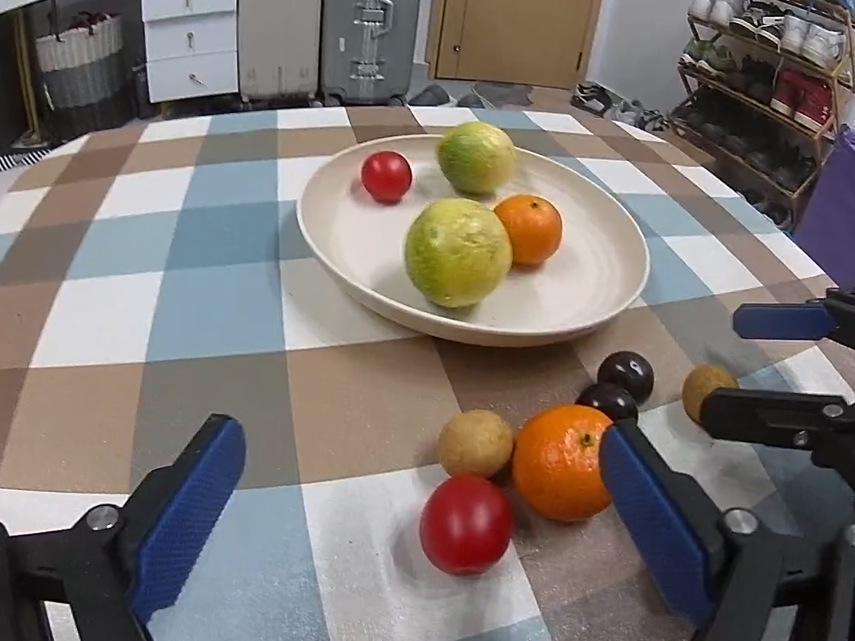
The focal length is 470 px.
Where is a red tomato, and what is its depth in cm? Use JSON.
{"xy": [384, 174], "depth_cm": 32.0}
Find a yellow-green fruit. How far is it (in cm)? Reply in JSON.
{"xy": [456, 249], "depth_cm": 21.9}
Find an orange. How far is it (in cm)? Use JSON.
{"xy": [557, 477], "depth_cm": 15.4}
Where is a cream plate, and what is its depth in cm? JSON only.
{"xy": [595, 274], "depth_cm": 28.6}
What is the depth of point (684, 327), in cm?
27.1
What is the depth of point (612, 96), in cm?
233.9
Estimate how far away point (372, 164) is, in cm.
32.2
